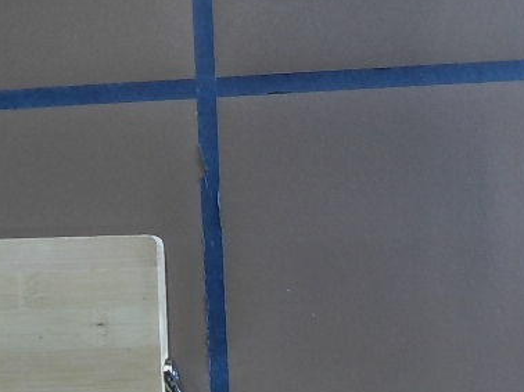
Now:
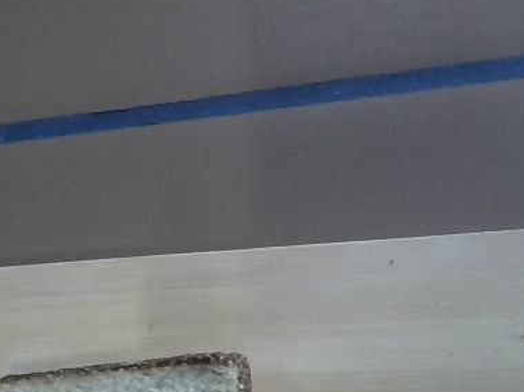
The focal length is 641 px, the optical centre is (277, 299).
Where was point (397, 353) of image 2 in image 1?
out of view
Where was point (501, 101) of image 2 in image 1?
[103, 122]
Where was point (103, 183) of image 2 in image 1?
out of view
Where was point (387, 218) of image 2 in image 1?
[6, 218]
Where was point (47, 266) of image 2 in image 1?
out of view
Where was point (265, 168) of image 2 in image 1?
out of view
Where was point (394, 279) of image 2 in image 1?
[0, 272]
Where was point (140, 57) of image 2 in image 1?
out of view
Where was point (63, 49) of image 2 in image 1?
out of view
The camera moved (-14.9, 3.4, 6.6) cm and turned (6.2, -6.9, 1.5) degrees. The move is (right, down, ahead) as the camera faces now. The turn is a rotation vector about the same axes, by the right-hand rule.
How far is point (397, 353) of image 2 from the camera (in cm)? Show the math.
Same point in image 1: out of view, so can't triangulate
Depth ~ 26.7 cm
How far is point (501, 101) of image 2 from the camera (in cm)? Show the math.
Same point in image 1: (103, 122)
Lens distortion: small
With the camera's turn undone = (103, 122) rotated by (-6.2, 6.9, -1.5) degrees = (183, 202)
Parallax in x = 183 - 501 = -318 px
Pixels from centre = 183 - 277 = -94 px
Depth = (focal length * move right - pixels from centre * move ahead) / parallax = (641 * (-14.9) - (-94) * 6.6) / (-318) = (-9550.9 - (-620.4)) / (-318) = -8930.5 / (-318) = 28.1 cm
